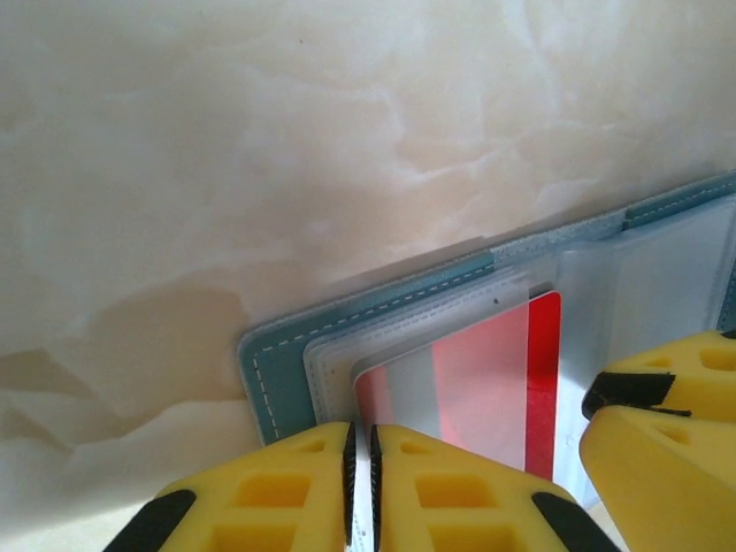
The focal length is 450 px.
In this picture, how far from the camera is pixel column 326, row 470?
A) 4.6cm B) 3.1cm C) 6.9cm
C
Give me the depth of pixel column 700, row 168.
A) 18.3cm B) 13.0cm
B
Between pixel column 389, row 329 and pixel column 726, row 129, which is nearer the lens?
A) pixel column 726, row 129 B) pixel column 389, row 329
B
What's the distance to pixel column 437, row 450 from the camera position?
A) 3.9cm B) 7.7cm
B
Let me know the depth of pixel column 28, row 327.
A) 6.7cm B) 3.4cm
A
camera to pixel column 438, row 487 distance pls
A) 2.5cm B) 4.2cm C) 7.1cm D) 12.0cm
C
